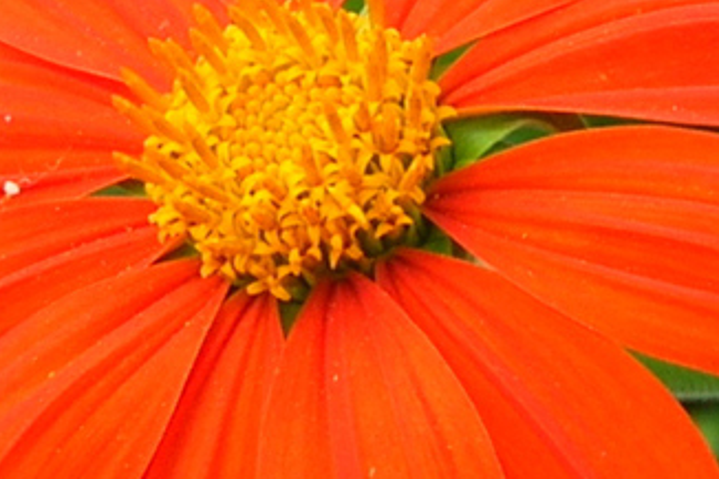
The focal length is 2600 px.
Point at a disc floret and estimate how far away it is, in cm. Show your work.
Location: (290, 137)
Edges: (153, 217), (431, 58)
Size in the image = √((431 - 153)² + (217 - 58)²) = 320 px
Actual size ≈ 1.9 cm
Depth = focal length · actual size / size in the image = 2600 · 1.9 / 320 = 15.4 cm
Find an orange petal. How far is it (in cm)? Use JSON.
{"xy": [693, 250], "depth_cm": 13.9}
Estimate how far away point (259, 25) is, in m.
0.16
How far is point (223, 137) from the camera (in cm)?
15.7
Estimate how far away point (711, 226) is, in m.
0.14
